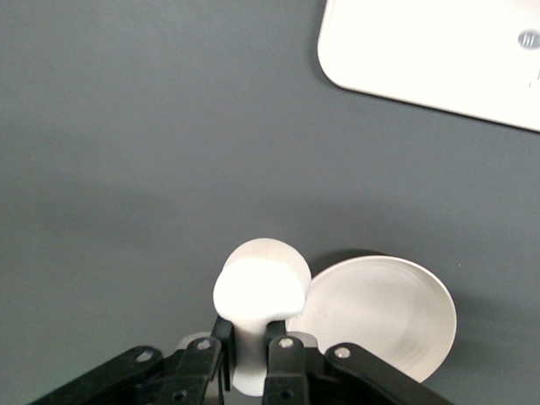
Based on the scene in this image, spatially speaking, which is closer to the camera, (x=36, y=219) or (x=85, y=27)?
(x=85, y=27)

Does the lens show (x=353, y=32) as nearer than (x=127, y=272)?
Yes

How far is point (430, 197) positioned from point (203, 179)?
9.92 inches

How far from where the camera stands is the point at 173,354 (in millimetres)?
121

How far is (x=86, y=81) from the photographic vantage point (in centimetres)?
34.8

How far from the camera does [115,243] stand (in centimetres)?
39.7

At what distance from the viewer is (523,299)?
40.4cm

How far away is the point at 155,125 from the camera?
358 mm

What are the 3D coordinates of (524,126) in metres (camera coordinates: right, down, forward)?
(0.263, -0.078, 0.342)

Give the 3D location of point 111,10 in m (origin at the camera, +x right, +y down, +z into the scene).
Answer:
(-0.154, -0.186, 0.330)

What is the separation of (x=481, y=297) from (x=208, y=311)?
1.102 feet

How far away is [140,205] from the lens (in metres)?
0.384

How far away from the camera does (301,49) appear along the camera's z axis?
334 mm

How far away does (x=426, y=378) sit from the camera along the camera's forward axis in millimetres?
397

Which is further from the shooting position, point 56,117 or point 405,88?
point 56,117

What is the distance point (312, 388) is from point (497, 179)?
35.9 centimetres

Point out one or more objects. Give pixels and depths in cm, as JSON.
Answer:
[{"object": "bun", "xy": [260, 290], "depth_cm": 14.0}]

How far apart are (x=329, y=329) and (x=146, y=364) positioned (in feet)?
1.143
